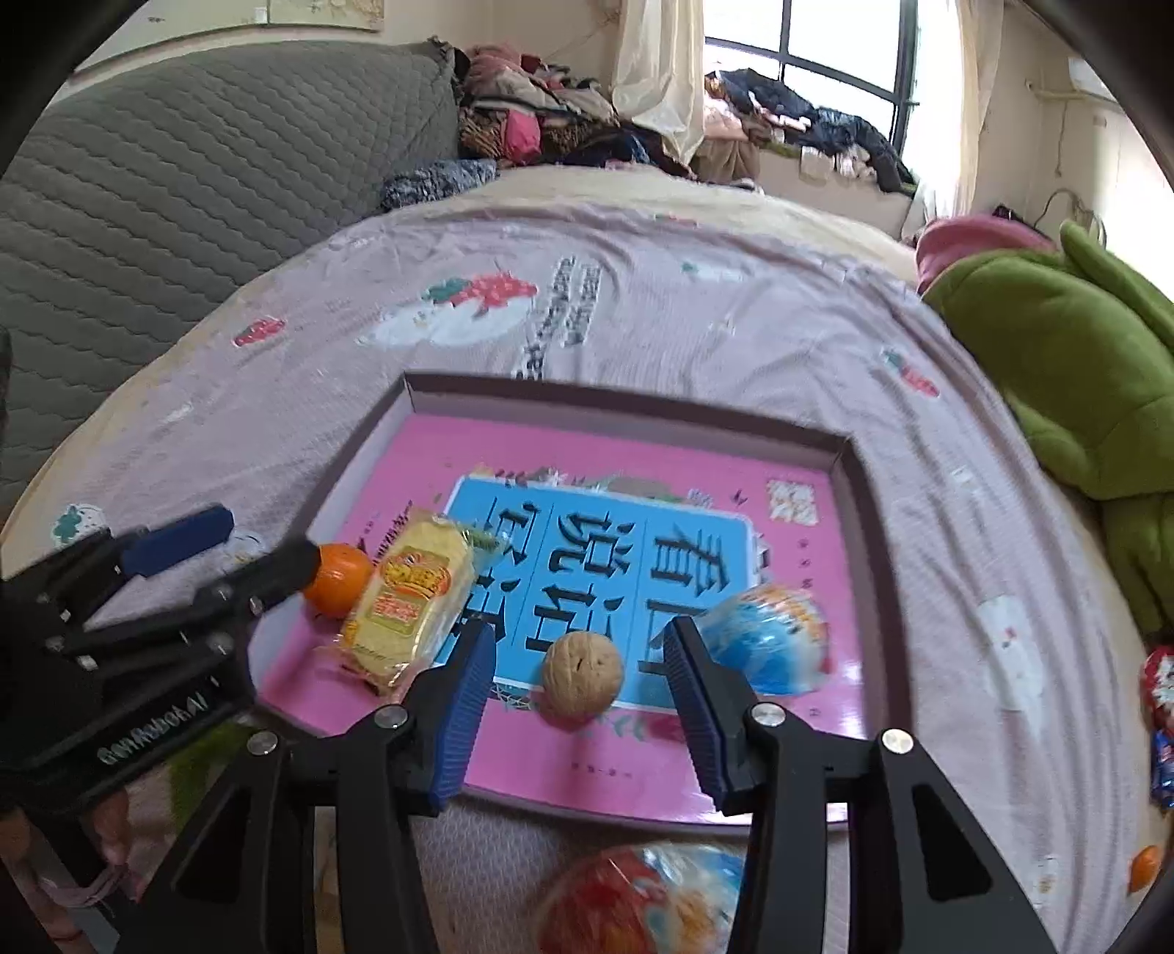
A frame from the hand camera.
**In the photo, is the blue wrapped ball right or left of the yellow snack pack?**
Right

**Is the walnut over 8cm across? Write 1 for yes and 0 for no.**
0

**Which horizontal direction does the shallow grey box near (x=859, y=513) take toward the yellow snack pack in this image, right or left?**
Left

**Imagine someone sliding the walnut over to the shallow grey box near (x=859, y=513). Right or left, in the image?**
Right

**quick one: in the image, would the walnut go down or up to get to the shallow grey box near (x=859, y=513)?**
Up

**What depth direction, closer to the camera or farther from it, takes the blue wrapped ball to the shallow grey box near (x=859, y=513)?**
Farther

